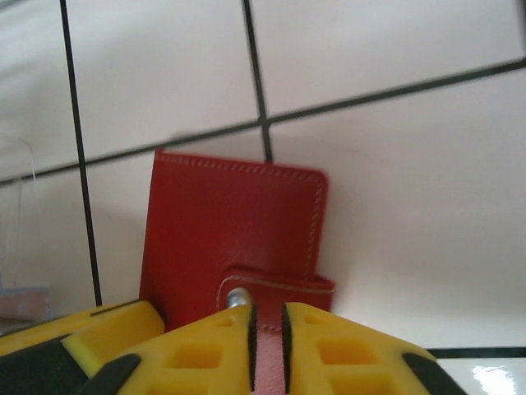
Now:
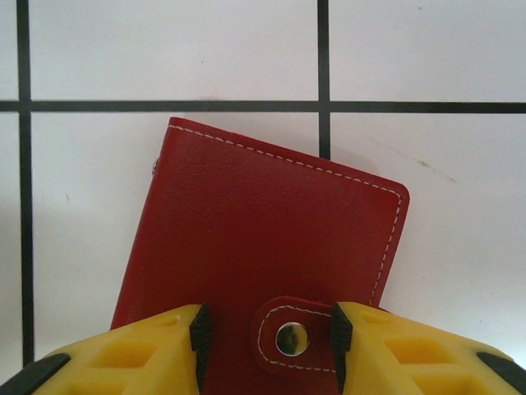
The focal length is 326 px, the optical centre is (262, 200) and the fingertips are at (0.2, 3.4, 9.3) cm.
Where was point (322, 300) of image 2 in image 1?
[264, 270]
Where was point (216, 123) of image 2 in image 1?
[187, 151]
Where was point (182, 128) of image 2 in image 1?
[163, 160]
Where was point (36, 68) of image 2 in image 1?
[85, 138]
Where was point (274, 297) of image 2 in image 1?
[228, 269]
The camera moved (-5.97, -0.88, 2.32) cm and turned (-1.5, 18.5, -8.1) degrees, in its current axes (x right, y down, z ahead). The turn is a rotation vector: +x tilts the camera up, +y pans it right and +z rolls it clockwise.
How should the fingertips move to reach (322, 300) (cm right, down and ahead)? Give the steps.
Match in image 1: (264, 270)
Lens distortion: small
Corrected for the turn = (264, 270) rotated by (1.5, -18.5, 8.1) degrees = (146, 257)
Shift in x = 146 - 322 = -176 px
Pixels from centre = 146 - 262 = -116 px
Depth = (focal length * move right - pixels from centre * move ahead) / shift = (326 * (-5.97) - (-116) * 2.32) / (-176) = (-1946.22 - (-269.12)) / (-176) = -1677.1 / (-176) = 9.5 cm
Right of the camera = (x - centre x) * depth / focal length = (322 - 262) * 9.5 / 326 = 1.7 cm
Down from the camera = (y - centre y) * depth / focal length = (300 - 200) * 9.5 / 326 = 2.9 cm
From the fingertips = (right, down, depth) - fingertips = (1.7, 2.9, 9.5) - (0.2, 3.4, 9.3) = (1.5, -0.5, 0.2) cm
Between the fingers? yes
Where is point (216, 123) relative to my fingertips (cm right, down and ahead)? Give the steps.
Match in image 1: (187, 151)
Lens distortion: small
Corrected for the turn = (187, 151) rotated by (1.5, -18.5, 8.1) degrees = (72, 115)
Shift in x = 72 - 216 = -144 px
Pixels from centre = 72 - 262 = -190 px
Depth = (focal length * move right - pixels from centre * move ahead) / shift = (326 * (-5.97) - (-190) * 2.32) / (-144) = (-1946.22 - (-440.8)) / (-144) = -1505.42 / (-144) = 10.5 cm
Right of the camera = (x - centre x) * depth / focal length = (216 - 262) * 10.5 / 326 = -1.5 cm
Down from the camera = (y - centre y) * depth / focal length = (123 - 200) * 10.5 / 326 = -2.5 cm
From the fingertips = (right, down, depth) - fingertips = (-1.5, -2.5, 10.5) - (0.2, 3.4, 9.3) = (-1.7, -5.9, 1.2) cm
Between the fingers? no
